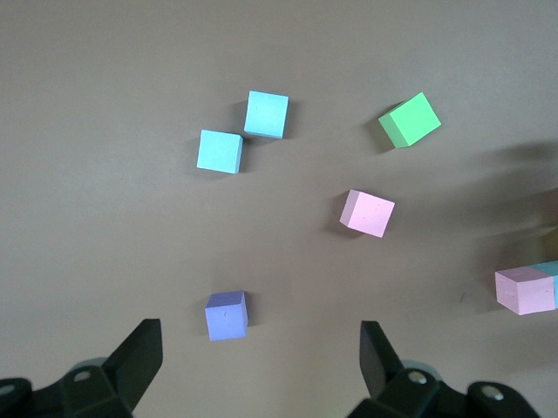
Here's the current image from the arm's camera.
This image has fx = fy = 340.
Q1. What depth would a depth sensor at the camera report for the surface at (253, 240)? Give it in inches.
A1. 23.8 inches

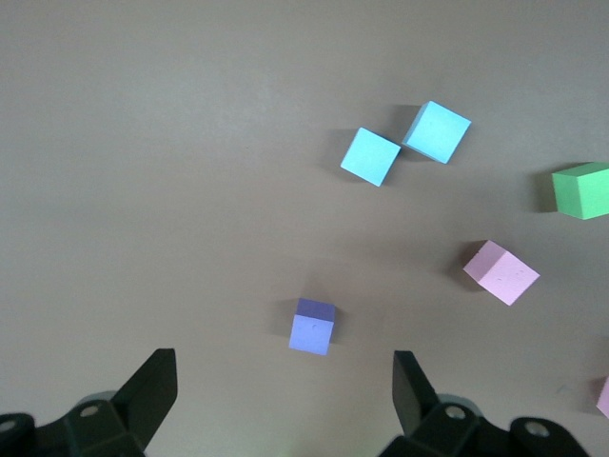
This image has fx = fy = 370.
Q2. What depth would a depth sensor at the camera report for the surface at (571, 241)? Give it in inches.
A2. 22.0 inches

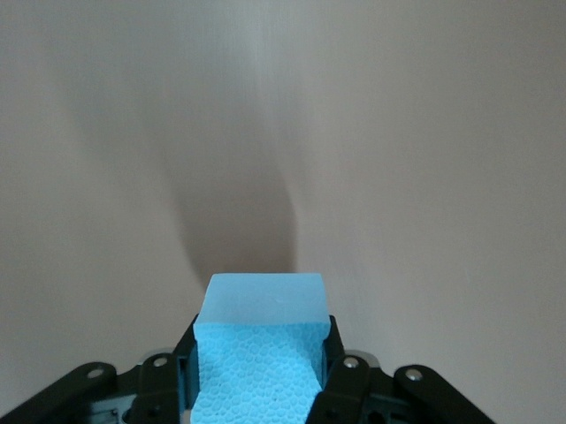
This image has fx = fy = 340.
Q3. What depth would a depth sensor at the camera report for the surface at (300, 106)? Give it in inches.
A3. 8.4 inches

